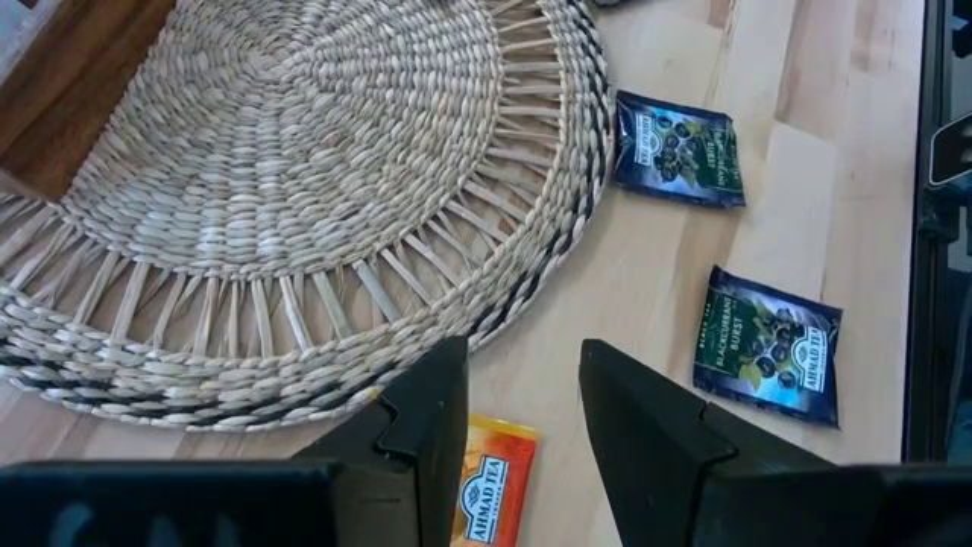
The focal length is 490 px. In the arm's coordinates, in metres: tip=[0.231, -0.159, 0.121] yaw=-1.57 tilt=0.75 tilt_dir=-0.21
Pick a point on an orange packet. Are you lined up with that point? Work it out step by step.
Orange packet: at (489, 474)
Going straight down, the gripper lands at: (459, 422)
Error right in the image: about 0.014 m
Error up in the image: about -0.023 m
Image right, in the arm's axes = (cos(yaw), sin(yaw)) = (cos(-1.57), sin(-1.57)) = (0.001, -1.000)
Image up, in the arm's axes = (-sin(yaw), cos(yaw)) = (1.000, 0.001)
Move = error right * image right + error up * image up = 0.014 * (0.001, -1.000) + (-0.023) * (1.000, 0.001) = (-0.023, -0.014) m
New position = tip + move = (0.231, -0.159) + (-0.023, -0.014) = (0.208, -0.173) m
Length of the move = sqrt((-0.023)^2 + (-0.014)^2) = 0.027 m
Lined up (within 0.02 m)? 0.027 >= 0.02, so no
